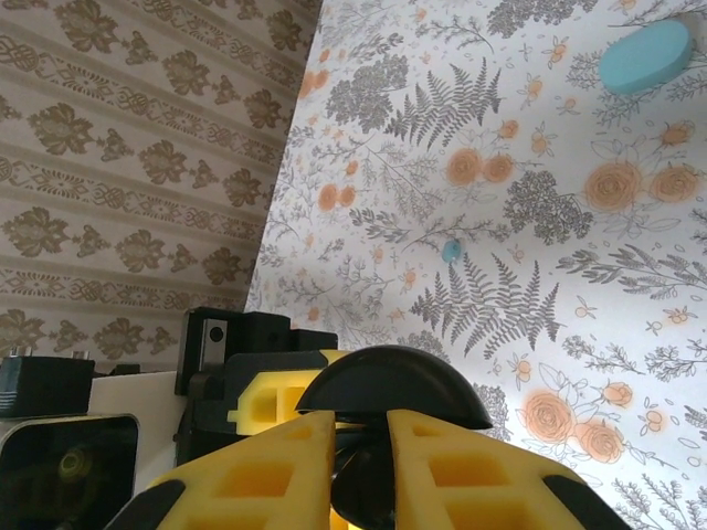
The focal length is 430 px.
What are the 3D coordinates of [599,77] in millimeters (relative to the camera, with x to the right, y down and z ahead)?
(208, -161, 367)

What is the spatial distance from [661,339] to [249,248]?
0.640 metres

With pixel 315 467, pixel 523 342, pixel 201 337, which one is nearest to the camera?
pixel 315 467

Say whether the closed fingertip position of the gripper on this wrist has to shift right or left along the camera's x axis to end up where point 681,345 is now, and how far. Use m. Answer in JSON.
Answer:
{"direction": "right", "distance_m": 0.225}

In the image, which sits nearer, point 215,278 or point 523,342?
point 523,342

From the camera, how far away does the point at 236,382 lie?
0.143m

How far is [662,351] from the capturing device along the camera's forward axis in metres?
0.304

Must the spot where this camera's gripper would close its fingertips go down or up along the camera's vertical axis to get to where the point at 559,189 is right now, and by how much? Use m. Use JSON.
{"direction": "up", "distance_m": 0.102}

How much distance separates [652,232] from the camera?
32.1 centimetres

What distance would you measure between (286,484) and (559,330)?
0.338 m

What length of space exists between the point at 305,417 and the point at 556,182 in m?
0.363

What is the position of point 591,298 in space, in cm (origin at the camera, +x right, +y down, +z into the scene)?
(18.8, 2.7, 34.3)

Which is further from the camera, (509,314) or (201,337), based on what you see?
(509,314)

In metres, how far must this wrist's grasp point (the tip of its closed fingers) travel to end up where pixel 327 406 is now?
0.011

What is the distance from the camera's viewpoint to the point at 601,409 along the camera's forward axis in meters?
0.325

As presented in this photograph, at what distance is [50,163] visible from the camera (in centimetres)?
56.9

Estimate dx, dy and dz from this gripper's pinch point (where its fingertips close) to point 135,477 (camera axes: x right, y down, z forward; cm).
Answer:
(-6.9, 3.0, 3.8)

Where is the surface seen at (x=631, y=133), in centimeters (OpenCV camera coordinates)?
(22.0, -10.6, 34.2)

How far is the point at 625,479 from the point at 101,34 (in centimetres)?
76.3

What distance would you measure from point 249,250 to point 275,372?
0.676 meters

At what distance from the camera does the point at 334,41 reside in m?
0.661

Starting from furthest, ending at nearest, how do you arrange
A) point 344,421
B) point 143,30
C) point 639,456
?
point 143,30, point 639,456, point 344,421

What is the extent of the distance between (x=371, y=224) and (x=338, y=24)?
0.347 meters

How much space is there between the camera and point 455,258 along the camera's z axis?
1.441 ft

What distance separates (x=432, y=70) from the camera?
19.89 inches

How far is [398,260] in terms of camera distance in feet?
1.624
